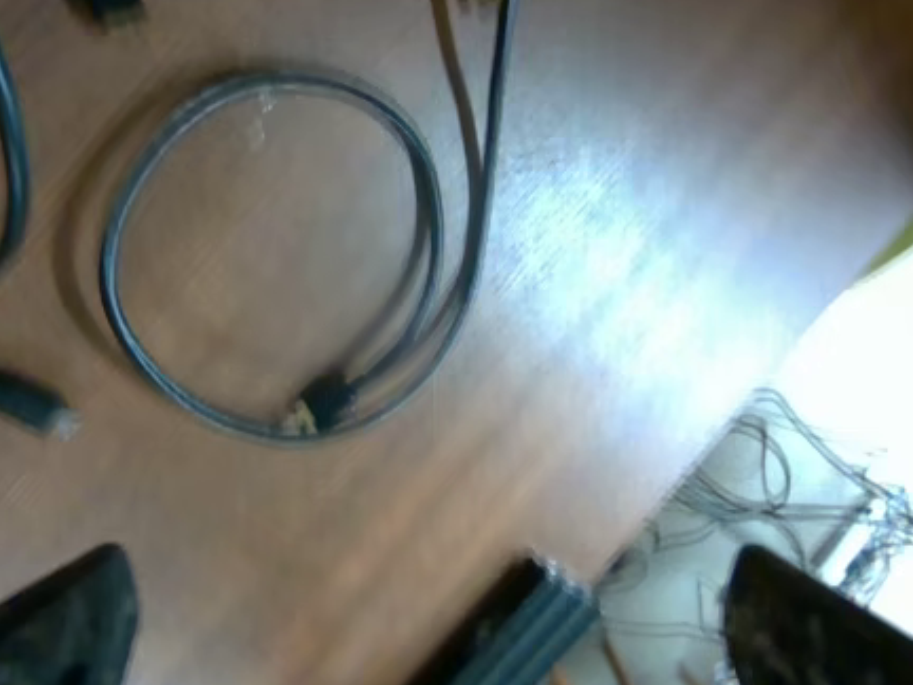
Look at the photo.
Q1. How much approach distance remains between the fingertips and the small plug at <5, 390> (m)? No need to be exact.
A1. 0.14 m

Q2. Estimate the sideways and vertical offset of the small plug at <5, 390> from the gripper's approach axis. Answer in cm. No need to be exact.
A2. Left by 15 cm, down by 4 cm

